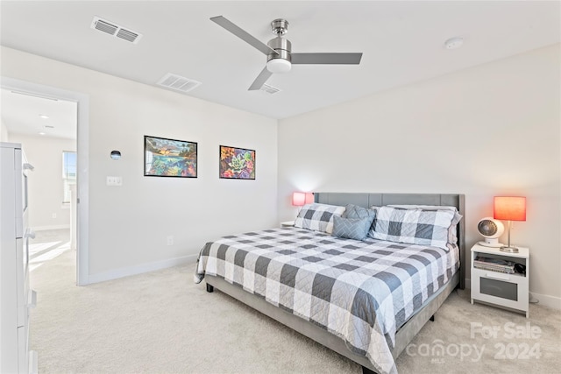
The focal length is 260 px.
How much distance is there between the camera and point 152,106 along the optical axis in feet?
12.1

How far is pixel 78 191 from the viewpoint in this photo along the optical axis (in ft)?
10.2

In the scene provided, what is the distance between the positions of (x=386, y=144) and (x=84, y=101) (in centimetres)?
401

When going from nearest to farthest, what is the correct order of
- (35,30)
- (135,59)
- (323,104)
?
(35,30)
(135,59)
(323,104)

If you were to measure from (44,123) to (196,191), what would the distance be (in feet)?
13.6

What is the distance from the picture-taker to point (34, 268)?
3684 millimetres

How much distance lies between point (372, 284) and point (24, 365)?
189 cm

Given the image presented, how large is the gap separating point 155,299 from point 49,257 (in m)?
3.02

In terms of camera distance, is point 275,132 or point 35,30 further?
point 275,132

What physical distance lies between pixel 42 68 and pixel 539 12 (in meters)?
4.81

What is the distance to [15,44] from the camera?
2.59 meters

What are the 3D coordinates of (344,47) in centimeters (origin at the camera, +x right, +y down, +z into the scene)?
(65, -141, 259)

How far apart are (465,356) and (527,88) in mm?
2726

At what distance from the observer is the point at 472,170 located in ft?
9.94

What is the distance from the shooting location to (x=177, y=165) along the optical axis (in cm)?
393

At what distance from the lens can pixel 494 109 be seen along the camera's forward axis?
2879mm

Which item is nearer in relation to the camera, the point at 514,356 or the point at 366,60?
the point at 514,356

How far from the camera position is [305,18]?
7.08 feet

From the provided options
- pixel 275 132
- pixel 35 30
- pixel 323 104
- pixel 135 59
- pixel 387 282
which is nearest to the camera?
pixel 387 282

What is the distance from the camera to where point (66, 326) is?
219cm

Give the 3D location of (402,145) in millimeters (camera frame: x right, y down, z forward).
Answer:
(1714, -578, 3602)

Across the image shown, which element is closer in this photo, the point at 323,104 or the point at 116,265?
the point at 116,265

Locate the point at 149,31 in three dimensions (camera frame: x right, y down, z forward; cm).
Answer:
(-120, -143, 235)
